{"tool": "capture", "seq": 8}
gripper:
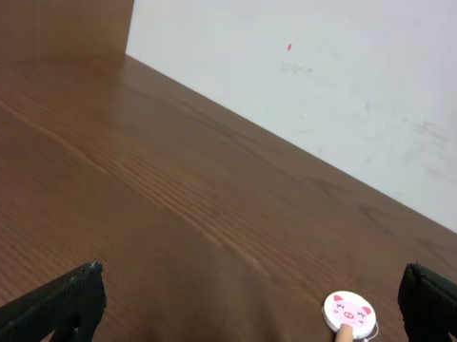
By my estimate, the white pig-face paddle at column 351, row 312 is 30.1 centimetres from the camera.
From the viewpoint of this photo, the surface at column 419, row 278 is 8.1 centimetres away.
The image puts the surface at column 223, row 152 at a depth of 51.8 centimetres.
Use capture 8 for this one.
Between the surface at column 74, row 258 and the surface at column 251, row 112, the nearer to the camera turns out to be the surface at column 74, row 258.
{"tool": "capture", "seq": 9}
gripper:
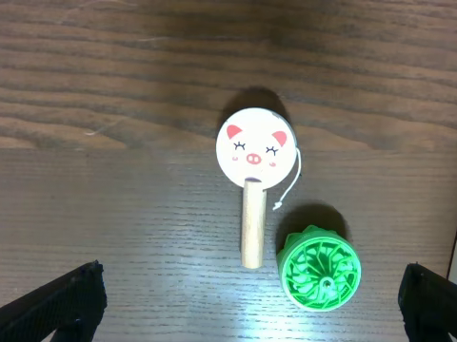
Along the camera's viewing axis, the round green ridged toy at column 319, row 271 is 18.7 centimetres out.
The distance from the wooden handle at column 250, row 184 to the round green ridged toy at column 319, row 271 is 6.9 centimetres.
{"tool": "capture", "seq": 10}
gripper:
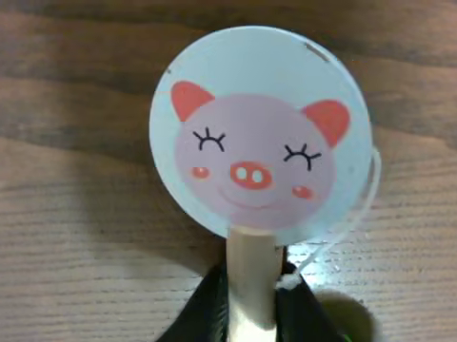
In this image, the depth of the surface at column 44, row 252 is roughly 9.7 centimetres.
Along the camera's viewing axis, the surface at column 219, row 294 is 7.5 centimetres out.
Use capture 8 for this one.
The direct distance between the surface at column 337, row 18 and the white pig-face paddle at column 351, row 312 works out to 46.3 centimetres.
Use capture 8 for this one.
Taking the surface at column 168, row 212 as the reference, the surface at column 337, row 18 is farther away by 15.3 centimetres.
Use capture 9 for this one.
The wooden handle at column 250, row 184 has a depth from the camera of 19.0 centimetres.
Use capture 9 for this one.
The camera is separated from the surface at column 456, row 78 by 19.4 centimetres.
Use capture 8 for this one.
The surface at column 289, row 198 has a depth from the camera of 46.8 centimetres.
